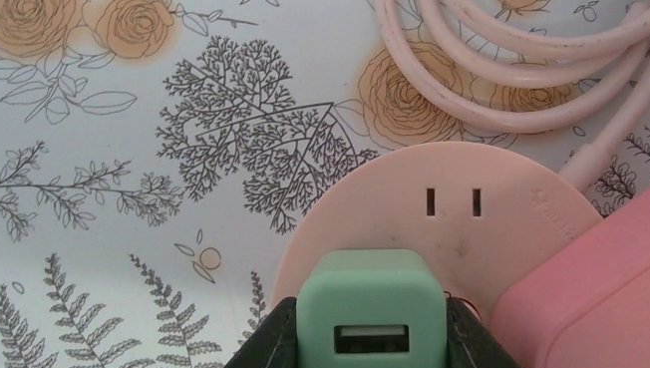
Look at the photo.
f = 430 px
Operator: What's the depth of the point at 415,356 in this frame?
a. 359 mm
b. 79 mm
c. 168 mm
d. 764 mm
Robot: b. 79 mm
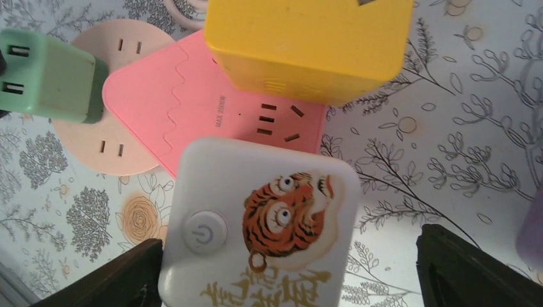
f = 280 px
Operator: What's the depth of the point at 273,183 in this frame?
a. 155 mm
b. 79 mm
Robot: b. 79 mm
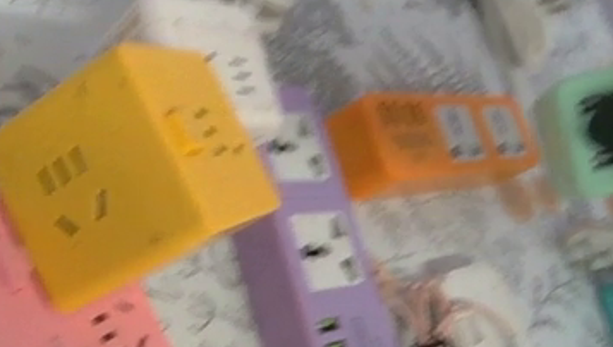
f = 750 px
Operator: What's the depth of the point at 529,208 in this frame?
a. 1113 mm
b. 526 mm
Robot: b. 526 mm
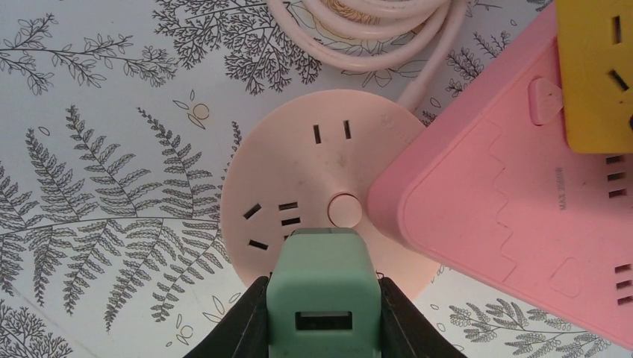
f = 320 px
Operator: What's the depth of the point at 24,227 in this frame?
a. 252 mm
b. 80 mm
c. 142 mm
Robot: c. 142 mm
